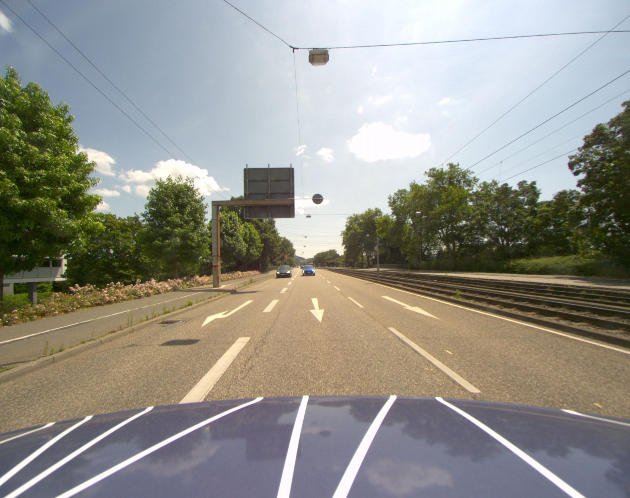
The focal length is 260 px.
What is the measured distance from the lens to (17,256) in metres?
7.47

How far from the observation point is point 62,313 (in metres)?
8.07

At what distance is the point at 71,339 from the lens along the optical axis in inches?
219

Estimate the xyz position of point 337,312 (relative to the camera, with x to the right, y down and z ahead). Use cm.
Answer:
(74, 215, 861)

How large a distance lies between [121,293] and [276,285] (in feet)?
37.6

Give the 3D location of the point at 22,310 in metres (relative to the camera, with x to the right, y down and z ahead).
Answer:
(-8.83, 1.85, 7.39)

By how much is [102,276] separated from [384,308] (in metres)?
32.5

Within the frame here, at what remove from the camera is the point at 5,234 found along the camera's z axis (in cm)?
685

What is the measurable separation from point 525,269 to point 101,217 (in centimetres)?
3475

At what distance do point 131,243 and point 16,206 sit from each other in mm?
28960

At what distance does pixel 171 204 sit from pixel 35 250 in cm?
1004

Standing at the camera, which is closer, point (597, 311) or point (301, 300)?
point (597, 311)

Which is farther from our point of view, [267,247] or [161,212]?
[267,247]

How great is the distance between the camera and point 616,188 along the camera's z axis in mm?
17386

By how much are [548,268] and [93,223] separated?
33.8 m

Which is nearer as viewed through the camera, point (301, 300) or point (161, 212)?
point (301, 300)

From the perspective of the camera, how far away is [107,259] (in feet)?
93.7

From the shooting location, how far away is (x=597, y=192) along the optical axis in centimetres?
1977

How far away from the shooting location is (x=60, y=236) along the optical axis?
7.79m

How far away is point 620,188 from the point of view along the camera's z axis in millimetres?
17205

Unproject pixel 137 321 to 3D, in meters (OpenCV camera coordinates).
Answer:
(-5.30, 2.16, 7.40)

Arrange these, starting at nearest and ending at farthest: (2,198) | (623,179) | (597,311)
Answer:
(2,198), (597,311), (623,179)

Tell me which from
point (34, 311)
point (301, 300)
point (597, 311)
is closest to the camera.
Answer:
point (34, 311)
